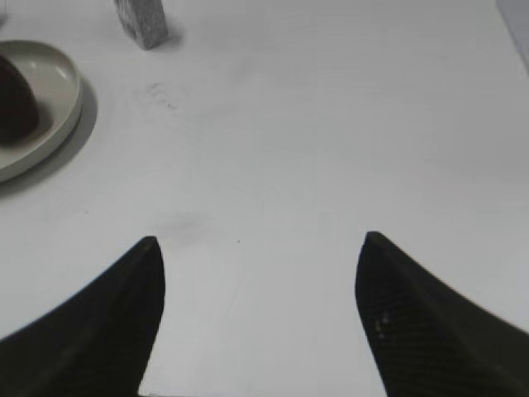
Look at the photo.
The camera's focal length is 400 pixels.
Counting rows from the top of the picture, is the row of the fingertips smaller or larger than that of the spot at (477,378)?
Smaller.

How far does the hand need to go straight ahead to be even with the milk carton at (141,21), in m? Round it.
0.40 m.

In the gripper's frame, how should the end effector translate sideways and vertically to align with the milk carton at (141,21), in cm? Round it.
Left 13 cm; up 5 cm.

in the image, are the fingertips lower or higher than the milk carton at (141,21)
Lower.

